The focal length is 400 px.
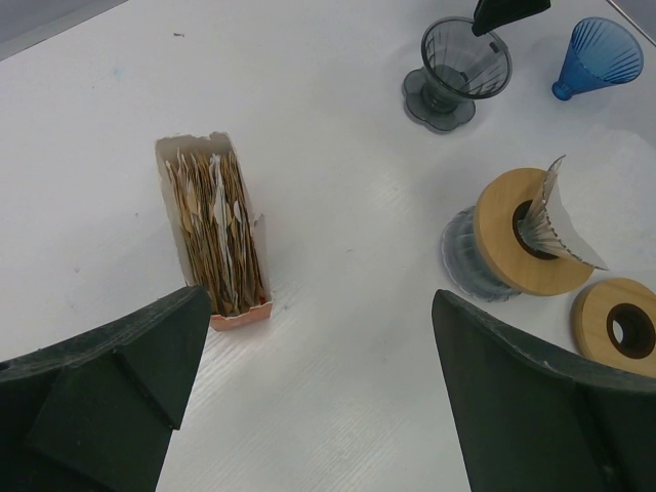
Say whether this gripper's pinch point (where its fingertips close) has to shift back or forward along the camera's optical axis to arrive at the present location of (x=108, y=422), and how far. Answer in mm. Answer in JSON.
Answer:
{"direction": "back", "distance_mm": 66}

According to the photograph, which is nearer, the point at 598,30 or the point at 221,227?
the point at 221,227

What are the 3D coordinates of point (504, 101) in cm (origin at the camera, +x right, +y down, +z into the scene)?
(22.8, -19.5, 52.6)

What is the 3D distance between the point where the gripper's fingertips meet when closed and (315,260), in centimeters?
27.4

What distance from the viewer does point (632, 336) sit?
45.1cm

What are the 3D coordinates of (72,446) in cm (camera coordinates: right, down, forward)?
(-4.8, 3.6, 7.3)

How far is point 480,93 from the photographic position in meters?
0.431

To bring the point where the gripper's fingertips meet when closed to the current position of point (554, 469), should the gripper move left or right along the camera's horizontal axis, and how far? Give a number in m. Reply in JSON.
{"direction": "right", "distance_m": 0.043}

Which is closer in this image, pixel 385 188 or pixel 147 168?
pixel 147 168

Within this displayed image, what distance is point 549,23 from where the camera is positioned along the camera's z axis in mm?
580

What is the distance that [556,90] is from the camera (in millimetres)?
540

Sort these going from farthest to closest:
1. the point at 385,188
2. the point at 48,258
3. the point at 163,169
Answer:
the point at 385,188 → the point at 48,258 → the point at 163,169

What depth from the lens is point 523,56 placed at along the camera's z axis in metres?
0.553

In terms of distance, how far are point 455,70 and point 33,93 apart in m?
0.471

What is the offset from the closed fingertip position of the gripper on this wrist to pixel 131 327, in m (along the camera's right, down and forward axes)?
(-0.045, 0.003, -0.050)

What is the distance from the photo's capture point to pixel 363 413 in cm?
39.0

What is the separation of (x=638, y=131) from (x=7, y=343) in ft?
2.567

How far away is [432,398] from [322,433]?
11.6 centimetres

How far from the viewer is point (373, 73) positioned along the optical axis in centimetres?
50.1

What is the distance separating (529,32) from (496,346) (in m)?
0.633

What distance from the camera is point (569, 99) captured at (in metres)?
0.546

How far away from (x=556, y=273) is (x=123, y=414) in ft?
1.157

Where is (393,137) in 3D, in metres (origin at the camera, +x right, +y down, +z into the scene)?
(0.073, -0.134, 0.481)

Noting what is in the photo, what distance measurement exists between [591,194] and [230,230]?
46.2 centimetres

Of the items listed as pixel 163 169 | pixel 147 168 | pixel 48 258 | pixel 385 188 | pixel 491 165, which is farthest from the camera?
pixel 491 165

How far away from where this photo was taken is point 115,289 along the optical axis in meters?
0.381

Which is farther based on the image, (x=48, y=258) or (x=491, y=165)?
(x=491, y=165)
